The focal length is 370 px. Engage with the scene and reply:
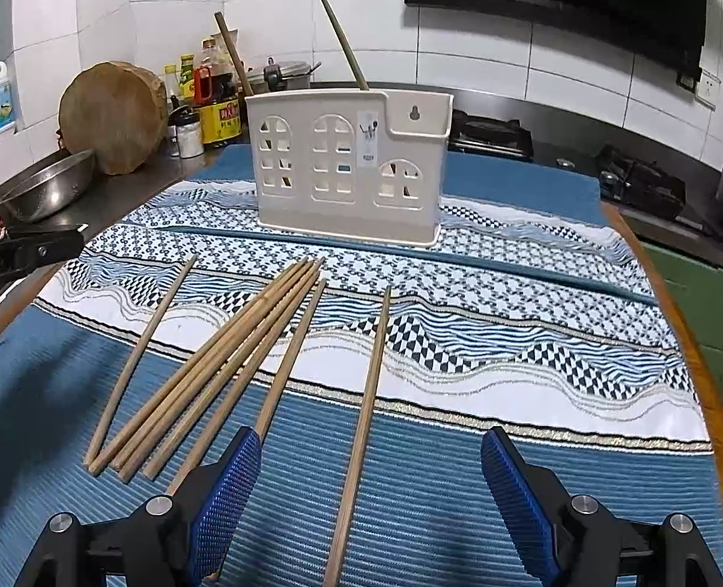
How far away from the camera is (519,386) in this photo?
0.22 meters

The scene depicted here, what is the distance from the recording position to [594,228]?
40.6 cm

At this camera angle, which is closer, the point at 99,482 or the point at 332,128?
the point at 99,482

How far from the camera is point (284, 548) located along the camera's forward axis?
0.463 feet

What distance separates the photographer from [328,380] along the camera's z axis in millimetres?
226

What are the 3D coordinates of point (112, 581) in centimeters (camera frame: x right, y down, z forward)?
(-13.1, 14.1, 11.2)

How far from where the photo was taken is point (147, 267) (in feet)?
1.13

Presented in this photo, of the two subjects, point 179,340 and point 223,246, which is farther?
point 223,246

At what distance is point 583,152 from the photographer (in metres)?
0.92

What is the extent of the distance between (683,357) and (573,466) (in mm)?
178

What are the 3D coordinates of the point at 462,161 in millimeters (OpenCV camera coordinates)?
(155, -210, 543)

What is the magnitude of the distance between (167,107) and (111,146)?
166 millimetres

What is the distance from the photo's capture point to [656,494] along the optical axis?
5.64 inches

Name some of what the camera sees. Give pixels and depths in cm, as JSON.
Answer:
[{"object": "stove", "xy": [640, 181], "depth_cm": 68.5}, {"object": "white plastic utensil holder", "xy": [349, 166], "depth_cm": 31.8}]

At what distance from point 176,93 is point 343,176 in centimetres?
80.0

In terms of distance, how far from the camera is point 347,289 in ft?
0.99

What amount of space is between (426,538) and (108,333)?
0.955 ft

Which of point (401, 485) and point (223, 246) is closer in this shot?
point (401, 485)
